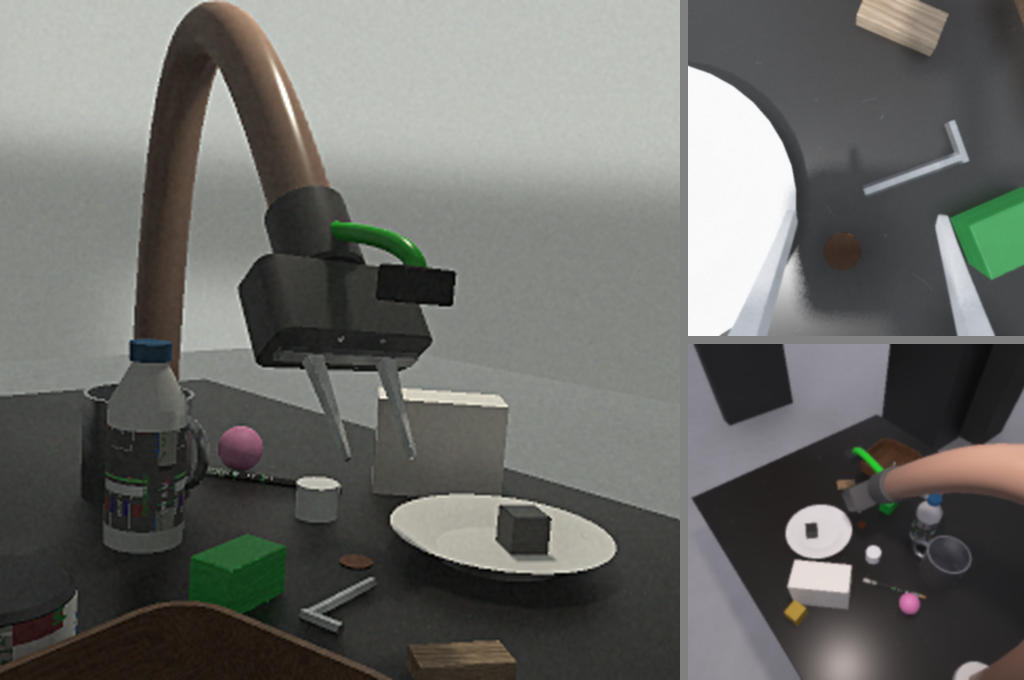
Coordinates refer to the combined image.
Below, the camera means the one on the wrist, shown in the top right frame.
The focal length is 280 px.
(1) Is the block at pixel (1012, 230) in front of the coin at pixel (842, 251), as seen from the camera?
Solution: yes
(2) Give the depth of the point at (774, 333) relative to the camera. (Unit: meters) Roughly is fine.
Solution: 0.18 meters
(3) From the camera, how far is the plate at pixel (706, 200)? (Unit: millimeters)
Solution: 181 millimeters
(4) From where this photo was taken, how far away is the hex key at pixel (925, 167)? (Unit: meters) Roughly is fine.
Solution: 0.18 meters
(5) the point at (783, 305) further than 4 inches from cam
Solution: yes
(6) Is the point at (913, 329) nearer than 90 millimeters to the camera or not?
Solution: no
